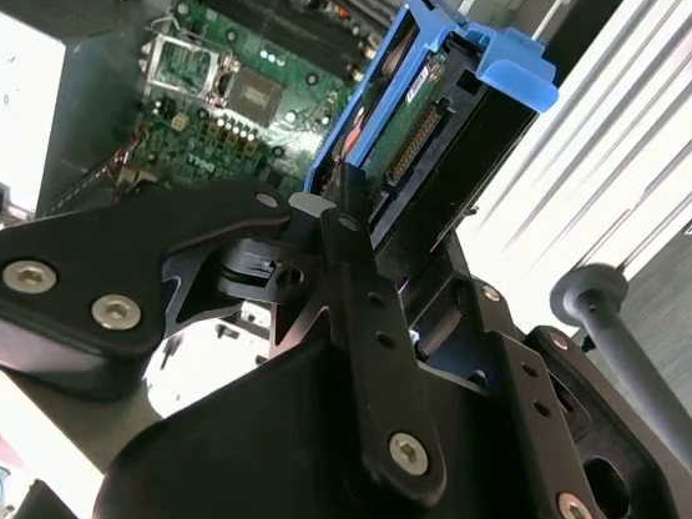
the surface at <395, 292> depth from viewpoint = 9.8 centimeters
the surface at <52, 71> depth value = 29.2 centimeters
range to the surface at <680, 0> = 38.3 centimeters
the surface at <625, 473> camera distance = 9.3 centimeters
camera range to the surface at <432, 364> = 12.7 centimeters
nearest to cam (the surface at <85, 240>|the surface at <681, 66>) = The surface at <85, 240>
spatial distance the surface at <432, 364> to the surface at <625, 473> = 4.8 centimeters
